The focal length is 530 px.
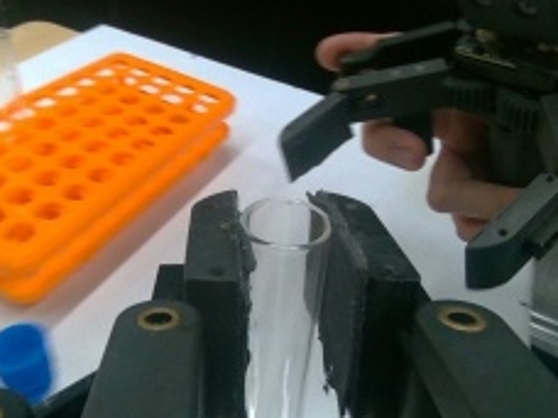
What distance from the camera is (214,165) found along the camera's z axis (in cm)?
43.5

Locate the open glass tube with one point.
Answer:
(275, 328)

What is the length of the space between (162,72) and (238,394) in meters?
0.399

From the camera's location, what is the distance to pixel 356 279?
84mm

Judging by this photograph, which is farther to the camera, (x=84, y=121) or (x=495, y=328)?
(x=84, y=121)

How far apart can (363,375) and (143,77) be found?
1.302 ft

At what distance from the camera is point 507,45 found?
0.222 meters

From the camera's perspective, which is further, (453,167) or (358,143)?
(358,143)

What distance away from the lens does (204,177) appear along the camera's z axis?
421 mm

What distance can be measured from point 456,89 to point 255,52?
3.417ft

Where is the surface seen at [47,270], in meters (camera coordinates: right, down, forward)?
(-0.130, 0.034, 0.286)

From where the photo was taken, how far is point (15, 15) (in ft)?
4.615

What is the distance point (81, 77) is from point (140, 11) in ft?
3.256

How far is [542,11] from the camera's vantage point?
0.639 ft

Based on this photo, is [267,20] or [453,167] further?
[267,20]

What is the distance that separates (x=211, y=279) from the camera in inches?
3.14

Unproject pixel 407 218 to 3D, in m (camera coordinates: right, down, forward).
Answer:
(0.098, 0.008, 0.425)

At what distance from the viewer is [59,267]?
291 millimetres
